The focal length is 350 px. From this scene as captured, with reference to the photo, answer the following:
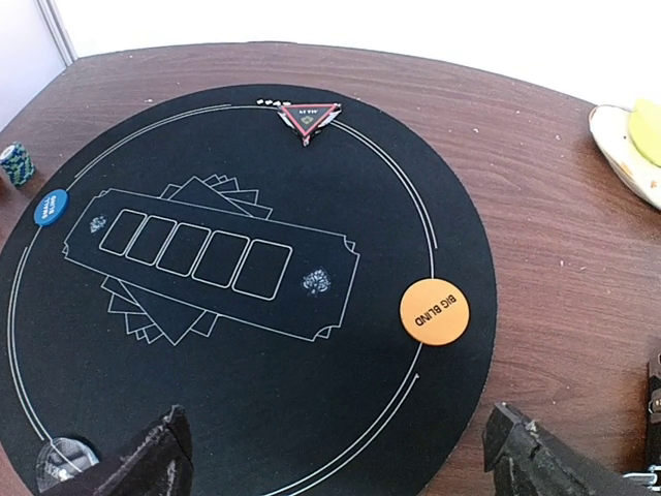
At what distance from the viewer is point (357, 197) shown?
29.1 cm

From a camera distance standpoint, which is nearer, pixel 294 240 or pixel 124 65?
pixel 294 240

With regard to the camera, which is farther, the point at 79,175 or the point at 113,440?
the point at 79,175

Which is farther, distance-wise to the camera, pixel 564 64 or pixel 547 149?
pixel 564 64

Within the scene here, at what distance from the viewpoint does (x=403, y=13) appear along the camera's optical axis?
1.329ft

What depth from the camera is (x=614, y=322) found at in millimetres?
222

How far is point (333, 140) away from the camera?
33.3 cm

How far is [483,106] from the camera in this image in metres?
0.38

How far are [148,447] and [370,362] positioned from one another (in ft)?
0.54

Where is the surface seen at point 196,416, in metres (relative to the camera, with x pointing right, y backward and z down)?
(-0.089, -0.194, 0.110)

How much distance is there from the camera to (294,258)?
259 millimetres

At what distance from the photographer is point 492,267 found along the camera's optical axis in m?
0.25

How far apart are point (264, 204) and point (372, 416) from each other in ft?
0.61

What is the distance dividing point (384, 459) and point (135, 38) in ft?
2.41

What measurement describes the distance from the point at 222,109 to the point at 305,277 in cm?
24.2

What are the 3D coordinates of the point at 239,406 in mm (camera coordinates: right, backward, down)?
(-61, -199, 101)

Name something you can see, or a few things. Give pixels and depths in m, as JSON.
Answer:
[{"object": "bowl", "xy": [617, 141], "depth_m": 0.336}]

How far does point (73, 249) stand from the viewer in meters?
0.27
